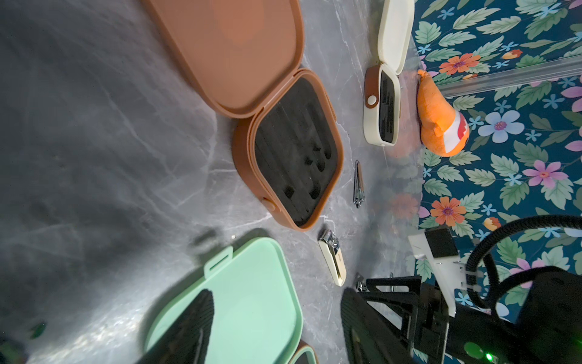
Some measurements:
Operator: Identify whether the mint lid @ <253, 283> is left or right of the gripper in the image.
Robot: Left for the mint lid @ <253, 283>.
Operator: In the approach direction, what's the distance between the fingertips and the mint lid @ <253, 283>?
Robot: Approximately 47 mm.
